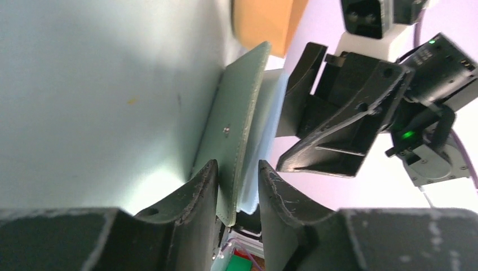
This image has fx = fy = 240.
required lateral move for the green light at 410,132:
right
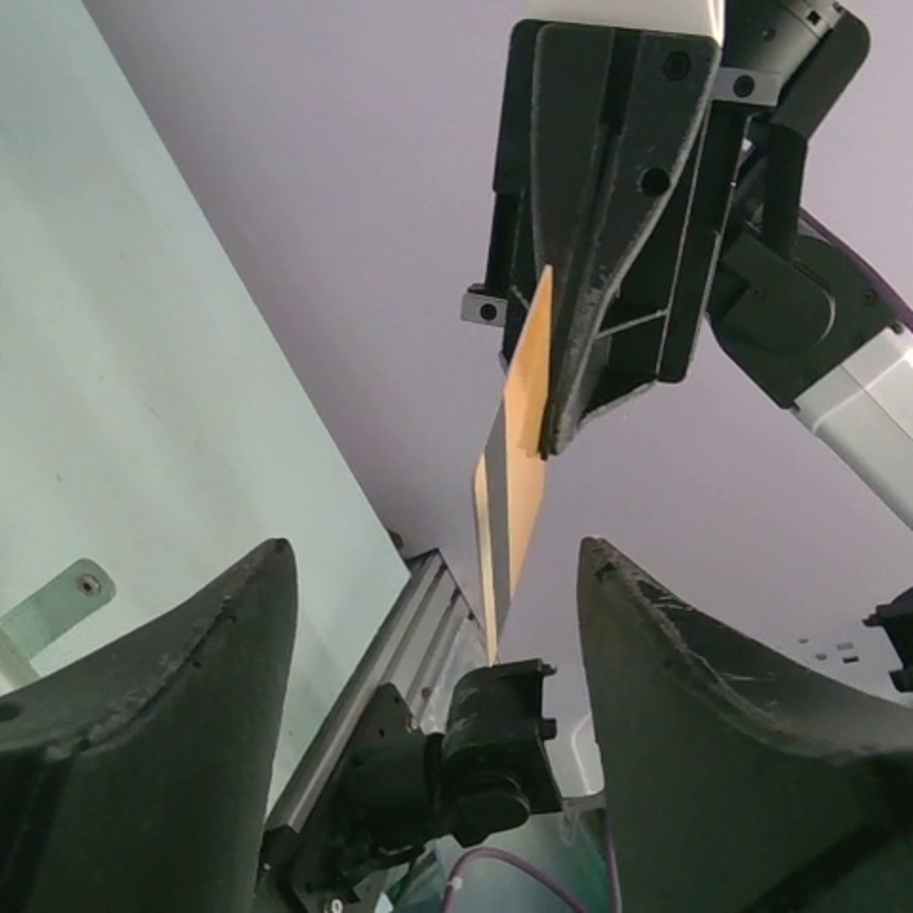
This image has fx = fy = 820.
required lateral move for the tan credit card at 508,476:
right
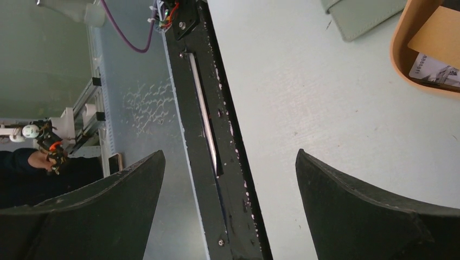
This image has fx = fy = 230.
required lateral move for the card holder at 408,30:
right
